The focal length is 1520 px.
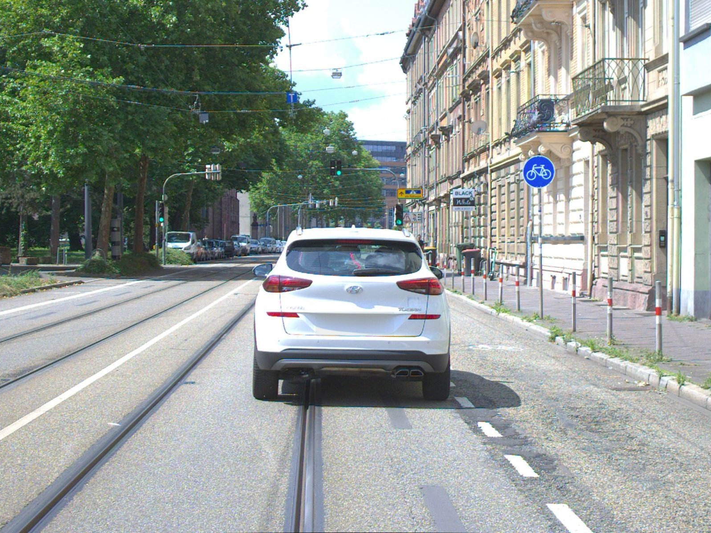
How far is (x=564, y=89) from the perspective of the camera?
4283cm

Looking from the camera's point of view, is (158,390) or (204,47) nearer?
(158,390)

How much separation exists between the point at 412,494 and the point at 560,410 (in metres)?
5.02

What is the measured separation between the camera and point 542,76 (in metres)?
48.1

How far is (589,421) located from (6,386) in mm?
5947

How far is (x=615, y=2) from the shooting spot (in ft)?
117

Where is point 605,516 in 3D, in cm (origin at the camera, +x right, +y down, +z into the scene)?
(141, 140, 863)

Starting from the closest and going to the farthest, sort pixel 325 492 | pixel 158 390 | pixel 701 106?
pixel 325 492 < pixel 158 390 < pixel 701 106

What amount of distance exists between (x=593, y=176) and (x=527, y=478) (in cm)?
2882

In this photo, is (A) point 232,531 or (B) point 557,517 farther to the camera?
(B) point 557,517

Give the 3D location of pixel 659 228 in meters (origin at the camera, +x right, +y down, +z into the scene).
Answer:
(6.11, -0.76, 30.61)

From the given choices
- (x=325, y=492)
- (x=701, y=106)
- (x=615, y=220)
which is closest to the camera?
(x=325, y=492)

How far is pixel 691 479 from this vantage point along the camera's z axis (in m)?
10.1

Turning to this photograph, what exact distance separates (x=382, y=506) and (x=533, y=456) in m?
2.49

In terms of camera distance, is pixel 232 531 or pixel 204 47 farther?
pixel 204 47

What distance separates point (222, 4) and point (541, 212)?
1556cm

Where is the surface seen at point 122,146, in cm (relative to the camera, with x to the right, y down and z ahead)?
(-835, -427, 5450)

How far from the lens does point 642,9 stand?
32.1m

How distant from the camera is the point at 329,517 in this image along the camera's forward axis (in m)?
8.34

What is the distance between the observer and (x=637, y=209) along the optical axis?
33.5 m

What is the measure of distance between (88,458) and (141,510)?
84.1 inches

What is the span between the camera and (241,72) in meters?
61.1

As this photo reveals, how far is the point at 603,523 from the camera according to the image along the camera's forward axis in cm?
844
